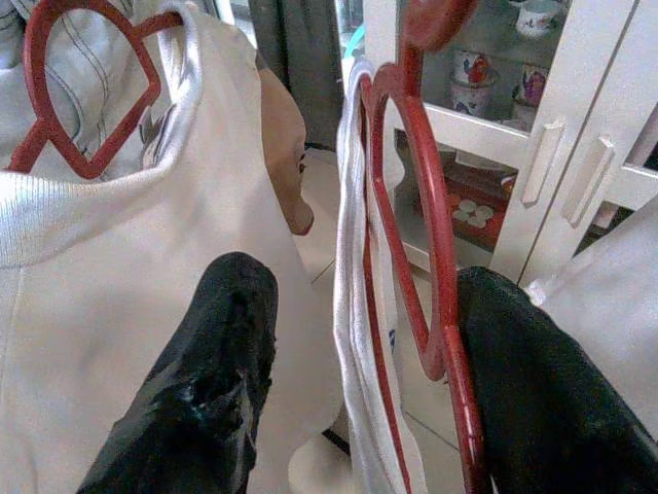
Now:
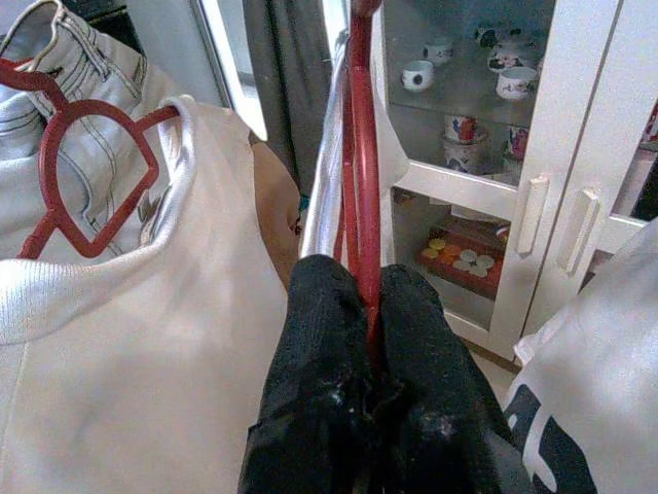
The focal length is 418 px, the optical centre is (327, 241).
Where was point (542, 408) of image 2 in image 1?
hidden
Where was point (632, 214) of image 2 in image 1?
[646, 164]
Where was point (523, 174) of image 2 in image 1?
[537, 119]
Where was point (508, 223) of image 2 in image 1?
[515, 172]
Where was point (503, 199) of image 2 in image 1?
[512, 145]
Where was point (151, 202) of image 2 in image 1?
[154, 121]
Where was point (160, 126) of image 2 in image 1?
[160, 35]
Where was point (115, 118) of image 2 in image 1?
[111, 19]
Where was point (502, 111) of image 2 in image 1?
[519, 49]
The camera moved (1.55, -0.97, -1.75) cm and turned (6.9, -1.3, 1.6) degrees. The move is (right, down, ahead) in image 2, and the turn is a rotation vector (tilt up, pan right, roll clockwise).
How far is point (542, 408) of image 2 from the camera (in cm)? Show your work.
Same point in image 1: hidden, so can't triangulate
Depth: about 23.6 cm
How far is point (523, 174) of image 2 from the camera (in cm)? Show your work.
Same point in image 1: (537, 119)
Lens distortion: small
Corrected for the turn = (537, 119) rotated by (-6.9, 1.3, -1.6) degrees = (540, 165)
Disparity in x = 540 - 523 = 17 px
Pixels from centre = 540 - 327 = 213 px
Depth = (focal length * move right - pixels from centre * move ahead) / disparity = (418 * 1.55 - 213 * (-1.75)) / 17 = (647.9 - (-372.75)) / 17 = 1020.65 / 17 = 60.0 cm
